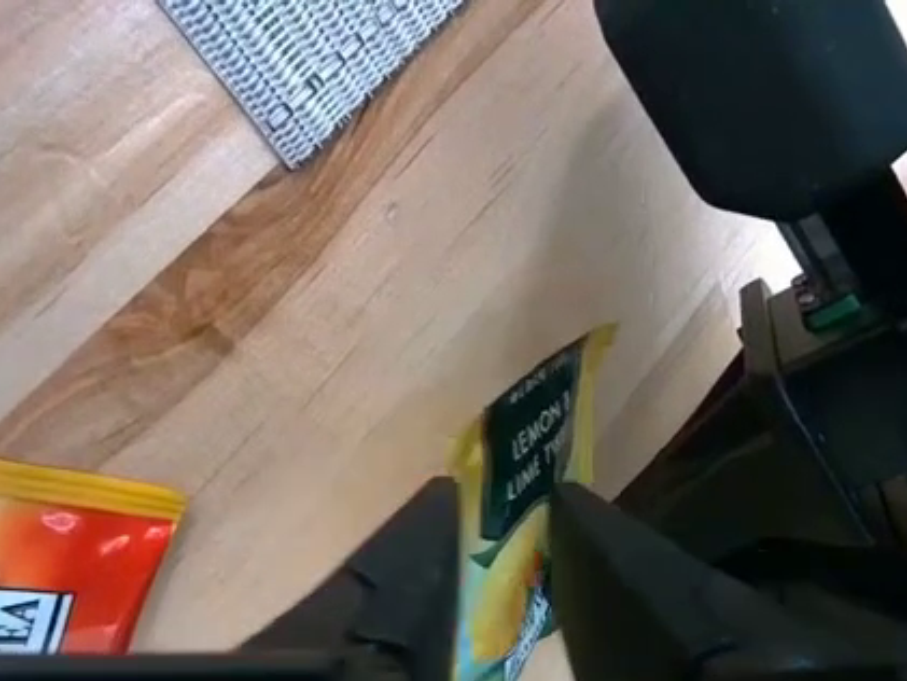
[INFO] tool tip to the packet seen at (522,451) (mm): 23
